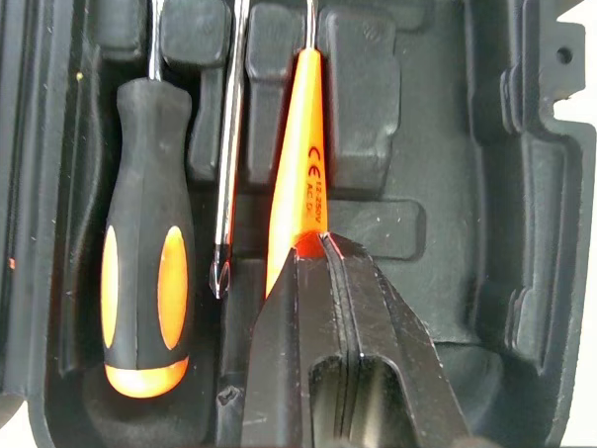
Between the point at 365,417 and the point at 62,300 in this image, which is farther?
the point at 62,300

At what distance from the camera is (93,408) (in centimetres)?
9.8

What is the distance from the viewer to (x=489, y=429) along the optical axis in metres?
0.110

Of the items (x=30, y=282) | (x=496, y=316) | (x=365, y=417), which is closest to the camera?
(x=365, y=417)

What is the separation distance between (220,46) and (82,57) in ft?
0.112

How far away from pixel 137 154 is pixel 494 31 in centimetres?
10.7

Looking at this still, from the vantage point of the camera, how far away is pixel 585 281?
102 millimetres

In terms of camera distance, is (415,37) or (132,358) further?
(415,37)

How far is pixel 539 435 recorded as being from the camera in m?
0.101

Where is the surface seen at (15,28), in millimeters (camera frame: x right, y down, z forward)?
(-66, -46, 89)

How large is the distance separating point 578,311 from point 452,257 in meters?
0.034

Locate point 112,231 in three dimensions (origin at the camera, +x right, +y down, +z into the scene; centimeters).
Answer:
(-4.5, 0.2, 9.3)

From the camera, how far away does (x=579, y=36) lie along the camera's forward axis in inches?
4.09

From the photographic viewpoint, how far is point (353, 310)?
0.208 ft

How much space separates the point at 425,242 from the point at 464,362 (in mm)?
38

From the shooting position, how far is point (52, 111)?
88 millimetres

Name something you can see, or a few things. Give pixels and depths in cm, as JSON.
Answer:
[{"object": "slim orange tester screwdriver", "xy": [307, 176], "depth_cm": 10.1}, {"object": "orange-and-black screwdriver", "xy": [144, 276], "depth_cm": 9.2}]

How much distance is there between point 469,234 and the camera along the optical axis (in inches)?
4.74
